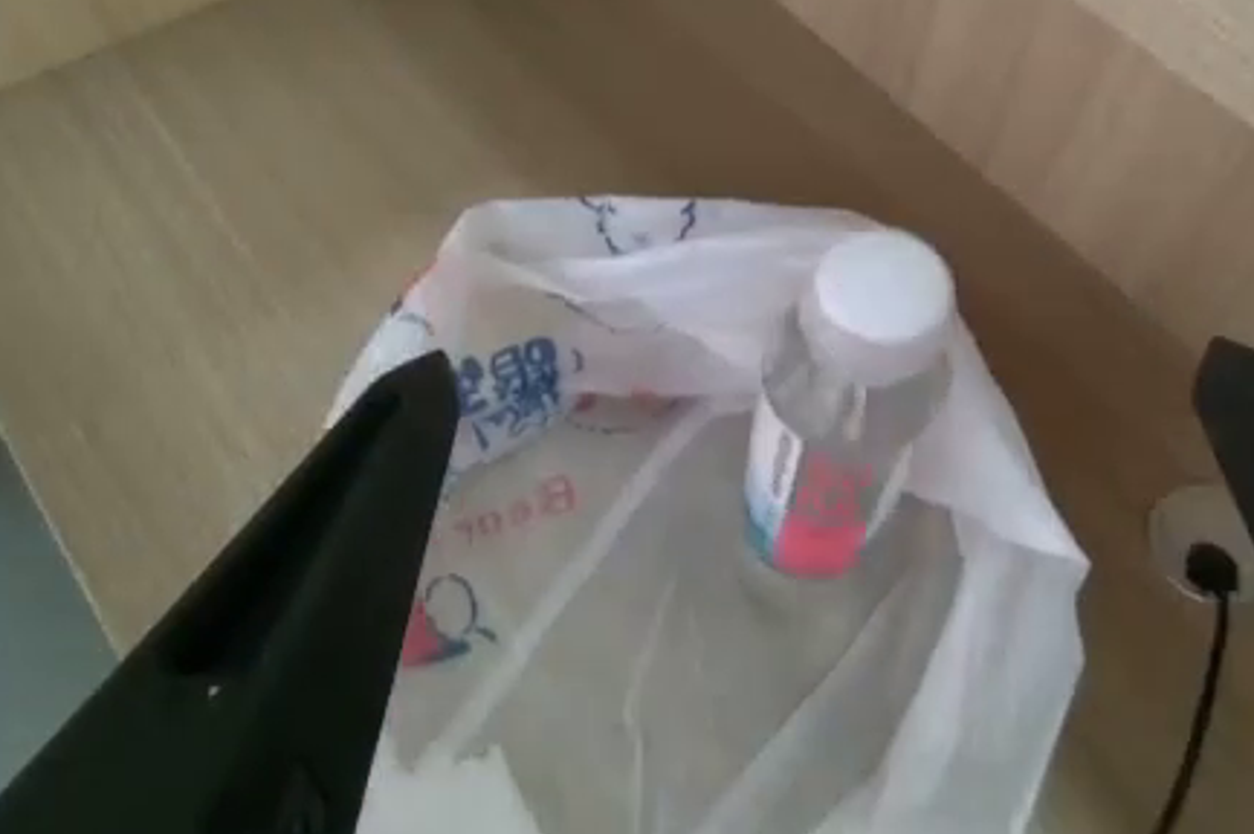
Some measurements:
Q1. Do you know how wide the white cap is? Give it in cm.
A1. 4.2 cm

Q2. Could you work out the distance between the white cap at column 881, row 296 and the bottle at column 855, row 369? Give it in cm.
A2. 2.3 cm

